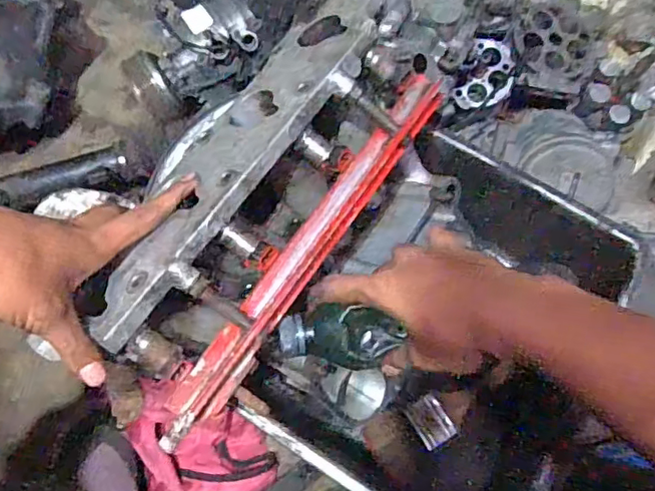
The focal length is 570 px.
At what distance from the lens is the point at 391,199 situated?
1.806 ft

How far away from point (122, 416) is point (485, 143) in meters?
0.55

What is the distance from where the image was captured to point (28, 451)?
710 millimetres

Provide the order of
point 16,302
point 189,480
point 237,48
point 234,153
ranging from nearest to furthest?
point 16,302, point 234,153, point 189,480, point 237,48

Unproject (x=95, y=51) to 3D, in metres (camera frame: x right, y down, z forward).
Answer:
(-0.362, -0.303, 0.883)

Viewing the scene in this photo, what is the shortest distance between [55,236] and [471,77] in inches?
22.16

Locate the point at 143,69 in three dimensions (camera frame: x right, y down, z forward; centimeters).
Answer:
(-24.6, -23.5, 75.7)

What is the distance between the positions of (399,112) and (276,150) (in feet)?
0.37

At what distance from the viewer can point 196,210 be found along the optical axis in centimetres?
39.0

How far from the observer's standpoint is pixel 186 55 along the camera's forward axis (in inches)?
28.87

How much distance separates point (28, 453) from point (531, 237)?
2.132 feet

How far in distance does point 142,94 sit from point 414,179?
41.9cm

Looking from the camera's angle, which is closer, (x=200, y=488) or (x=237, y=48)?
(x=200, y=488)

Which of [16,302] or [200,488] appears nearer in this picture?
[16,302]

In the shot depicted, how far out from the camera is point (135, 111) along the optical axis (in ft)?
2.75

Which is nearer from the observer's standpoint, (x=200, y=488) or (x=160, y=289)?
(x=160, y=289)

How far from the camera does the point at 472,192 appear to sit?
54.4 centimetres

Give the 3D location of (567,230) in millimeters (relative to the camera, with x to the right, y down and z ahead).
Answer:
(212, -13, 499)

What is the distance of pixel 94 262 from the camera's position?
0.36 metres

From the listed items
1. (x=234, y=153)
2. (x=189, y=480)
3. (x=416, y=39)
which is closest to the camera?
(x=234, y=153)

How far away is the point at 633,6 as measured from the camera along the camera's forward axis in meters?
0.78

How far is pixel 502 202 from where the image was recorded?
531mm

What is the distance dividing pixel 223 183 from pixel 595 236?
1.047 ft
